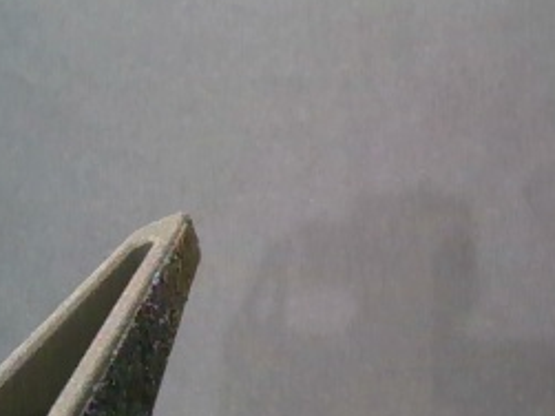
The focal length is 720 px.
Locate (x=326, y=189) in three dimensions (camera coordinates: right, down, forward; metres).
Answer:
(0.019, -0.007, 0.264)

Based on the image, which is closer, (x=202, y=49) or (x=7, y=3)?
(x=202, y=49)

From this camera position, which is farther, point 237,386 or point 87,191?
point 87,191

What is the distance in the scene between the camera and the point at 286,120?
279 mm

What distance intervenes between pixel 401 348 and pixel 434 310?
0.017 m

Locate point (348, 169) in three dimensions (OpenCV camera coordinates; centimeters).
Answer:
(2.7, -1.4, 26.6)

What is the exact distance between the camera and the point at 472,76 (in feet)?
0.899

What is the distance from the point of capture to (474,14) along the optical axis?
28.6 cm

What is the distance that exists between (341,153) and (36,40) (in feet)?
0.444

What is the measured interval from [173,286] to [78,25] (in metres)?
0.226

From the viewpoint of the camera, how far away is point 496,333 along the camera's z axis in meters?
0.228

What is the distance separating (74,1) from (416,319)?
0.197 m

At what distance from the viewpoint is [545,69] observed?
269mm

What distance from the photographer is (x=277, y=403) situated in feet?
0.763

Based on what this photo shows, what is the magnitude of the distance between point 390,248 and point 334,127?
2.14 inches

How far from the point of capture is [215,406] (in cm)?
23.6

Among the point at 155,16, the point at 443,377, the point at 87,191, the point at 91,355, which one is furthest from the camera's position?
the point at 155,16

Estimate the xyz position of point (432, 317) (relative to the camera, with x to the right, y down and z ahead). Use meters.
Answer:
(0.052, 0.037, 0.235)

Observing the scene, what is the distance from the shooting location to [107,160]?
285 millimetres

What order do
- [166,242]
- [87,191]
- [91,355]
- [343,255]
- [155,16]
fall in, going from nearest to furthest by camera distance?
[91,355]
[166,242]
[343,255]
[87,191]
[155,16]

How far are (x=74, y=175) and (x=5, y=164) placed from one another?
0.027m

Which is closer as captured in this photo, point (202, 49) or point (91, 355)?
point (91, 355)

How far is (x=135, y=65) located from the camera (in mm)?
302
